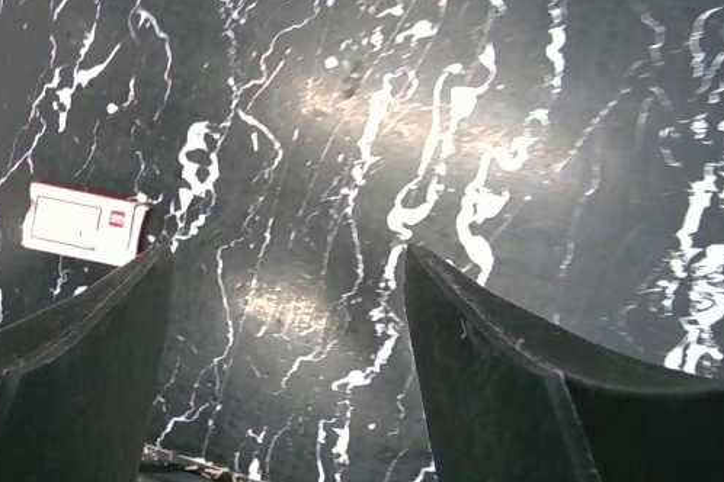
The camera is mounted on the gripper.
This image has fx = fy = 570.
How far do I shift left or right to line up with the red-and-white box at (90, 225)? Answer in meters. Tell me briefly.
Estimate: 0.119 m to the left.
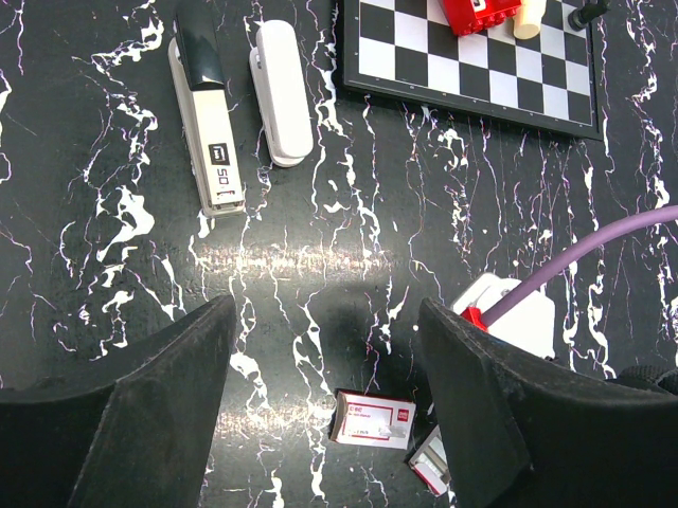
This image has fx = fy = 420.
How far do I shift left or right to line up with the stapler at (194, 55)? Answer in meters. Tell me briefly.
Estimate: 0.095 m to the left.
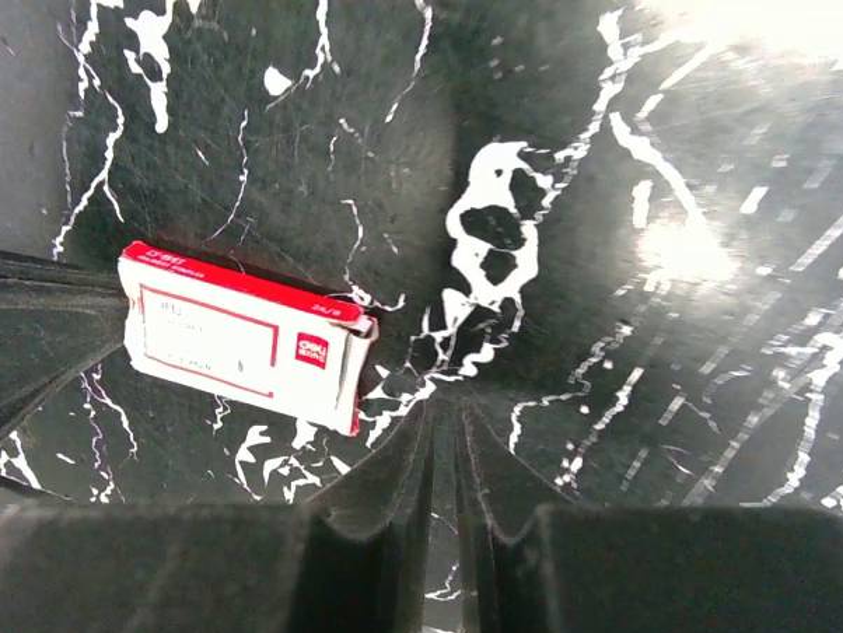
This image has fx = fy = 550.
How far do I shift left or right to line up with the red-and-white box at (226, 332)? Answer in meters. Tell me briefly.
Estimate: 0.062 m to the left.
